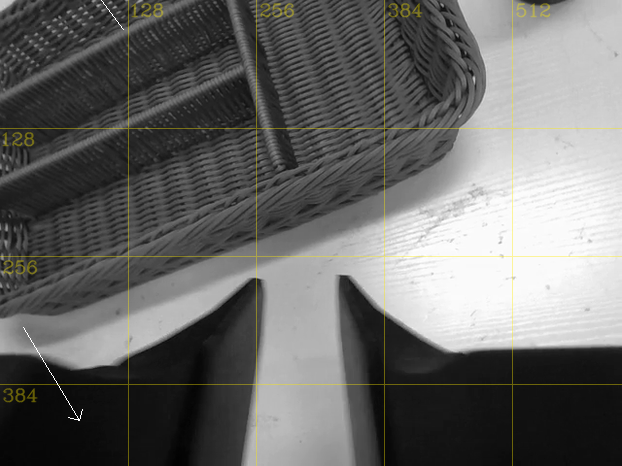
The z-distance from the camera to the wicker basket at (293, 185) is 21.8 cm.
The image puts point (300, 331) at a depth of 25.9 cm.
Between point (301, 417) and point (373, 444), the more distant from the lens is point (301, 417).
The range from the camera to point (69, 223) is 33.2 cm.
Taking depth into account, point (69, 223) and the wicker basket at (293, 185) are 23.2 cm apart.
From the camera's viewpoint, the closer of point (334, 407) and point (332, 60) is point (334, 407).
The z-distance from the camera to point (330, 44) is 30.1 cm.
